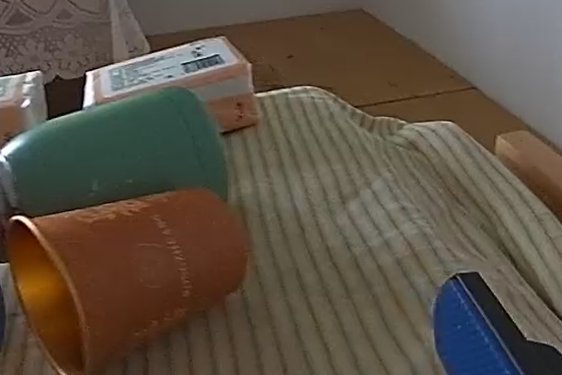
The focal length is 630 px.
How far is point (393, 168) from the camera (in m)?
0.368
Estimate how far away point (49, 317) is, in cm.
26.3
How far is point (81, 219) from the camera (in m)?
0.237
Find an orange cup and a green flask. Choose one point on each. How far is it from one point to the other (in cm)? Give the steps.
Orange cup: pixel (103, 275), depth ≈ 21.8 cm
Green flask: pixel (148, 142), depth ≈ 29.8 cm
Offset in the image plane ≈ 4.5 cm
Depth offset = 29.8 - 21.8 = 8.0 cm
Straight-line distance = √(offset in the image plane² + depth offset²) = √(4.5² + 8.0²) = 9.2 cm
